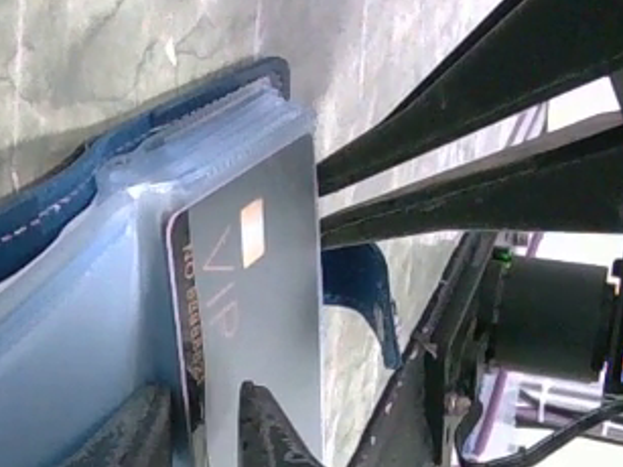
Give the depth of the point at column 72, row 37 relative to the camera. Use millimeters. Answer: ~128 millimeters.
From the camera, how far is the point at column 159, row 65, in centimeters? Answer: ~15.3 centimeters.
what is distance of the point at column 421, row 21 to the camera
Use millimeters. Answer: ~322 millimeters.
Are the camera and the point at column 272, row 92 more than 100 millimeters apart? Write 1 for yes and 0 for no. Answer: 1
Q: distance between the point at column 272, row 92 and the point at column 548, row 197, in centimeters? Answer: ~6.1 centimeters.
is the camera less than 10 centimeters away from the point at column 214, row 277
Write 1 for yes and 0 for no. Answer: 0
